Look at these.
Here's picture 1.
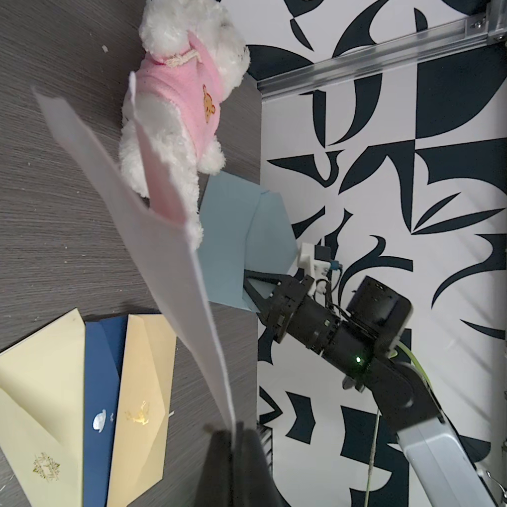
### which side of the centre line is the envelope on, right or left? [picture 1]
left

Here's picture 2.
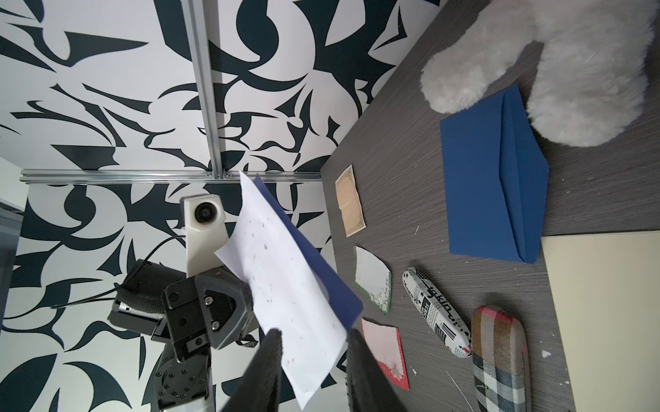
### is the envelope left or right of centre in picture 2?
right

